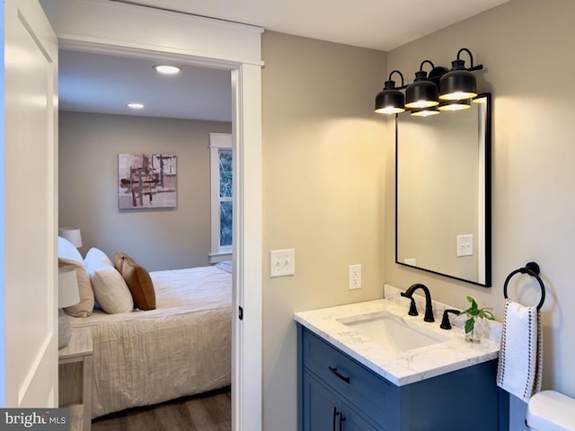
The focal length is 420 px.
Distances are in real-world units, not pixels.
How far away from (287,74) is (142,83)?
1624 mm

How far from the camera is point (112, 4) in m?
1.55

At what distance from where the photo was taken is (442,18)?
173 centimetres

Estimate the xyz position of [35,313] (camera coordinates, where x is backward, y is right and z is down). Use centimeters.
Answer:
(-111, -68, 26)

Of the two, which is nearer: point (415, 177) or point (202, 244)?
point (415, 177)

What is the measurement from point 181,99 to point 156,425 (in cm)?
258

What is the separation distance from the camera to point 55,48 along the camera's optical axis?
1396mm

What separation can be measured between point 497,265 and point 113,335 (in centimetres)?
228

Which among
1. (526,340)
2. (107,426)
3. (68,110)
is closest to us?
(526,340)

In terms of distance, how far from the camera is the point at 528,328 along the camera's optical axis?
4.65 ft

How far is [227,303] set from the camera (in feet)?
10.2

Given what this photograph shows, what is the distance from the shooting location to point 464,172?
5.79ft

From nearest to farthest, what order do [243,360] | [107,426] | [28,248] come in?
[28,248]
[243,360]
[107,426]

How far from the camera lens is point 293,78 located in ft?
6.25

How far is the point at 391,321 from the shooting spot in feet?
6.55

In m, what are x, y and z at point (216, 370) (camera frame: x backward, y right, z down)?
(-2.98, -0.51, 1.11)

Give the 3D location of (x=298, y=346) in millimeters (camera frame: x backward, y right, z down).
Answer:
(-1962, 53, 617)

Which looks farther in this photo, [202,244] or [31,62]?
[202,244]

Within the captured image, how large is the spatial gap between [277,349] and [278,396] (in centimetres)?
22

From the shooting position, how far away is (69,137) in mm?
4320

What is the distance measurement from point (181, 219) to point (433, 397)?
3920 mm

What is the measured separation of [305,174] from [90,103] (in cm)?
288
